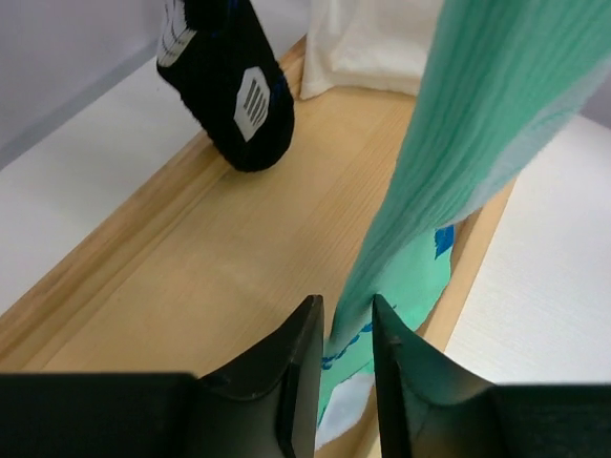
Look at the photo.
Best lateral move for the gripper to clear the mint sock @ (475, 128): left.
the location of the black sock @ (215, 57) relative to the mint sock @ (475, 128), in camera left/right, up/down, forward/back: 10.4cm left, 8.7cm up and 14.7cm forward
